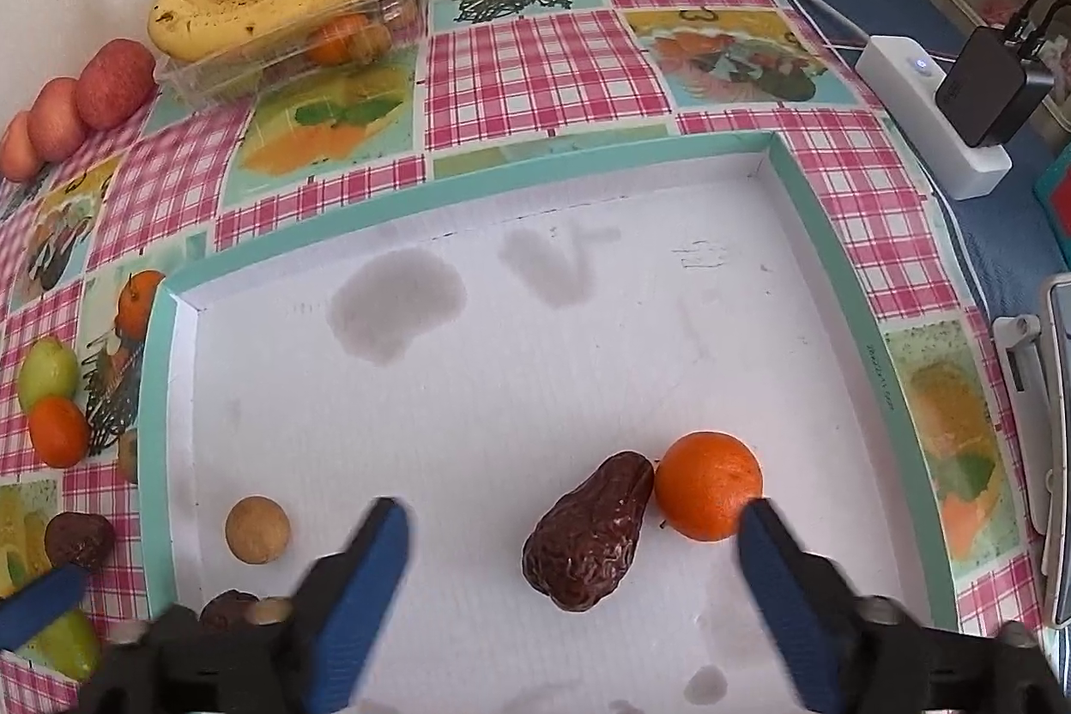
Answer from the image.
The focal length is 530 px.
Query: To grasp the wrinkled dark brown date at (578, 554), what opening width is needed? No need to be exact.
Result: 3 cm.
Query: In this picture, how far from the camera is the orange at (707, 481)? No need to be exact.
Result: 16 cm.
